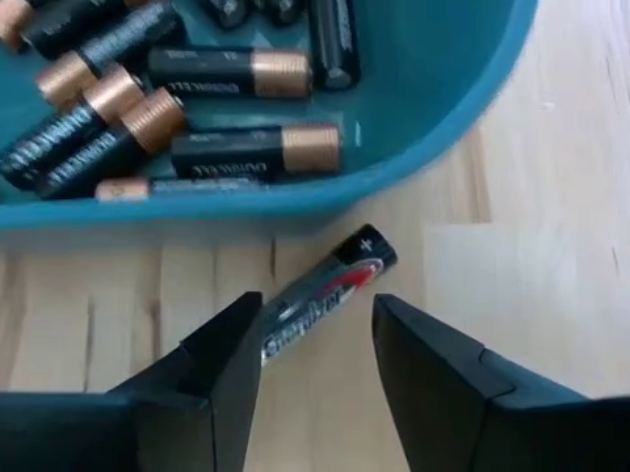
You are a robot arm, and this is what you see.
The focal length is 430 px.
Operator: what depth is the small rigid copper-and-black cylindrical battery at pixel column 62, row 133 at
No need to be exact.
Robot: Close to 13 cm.
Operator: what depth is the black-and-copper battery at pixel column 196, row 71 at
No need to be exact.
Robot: Close to 13 cm.
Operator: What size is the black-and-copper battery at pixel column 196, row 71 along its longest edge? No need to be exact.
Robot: Around 5 cm long.
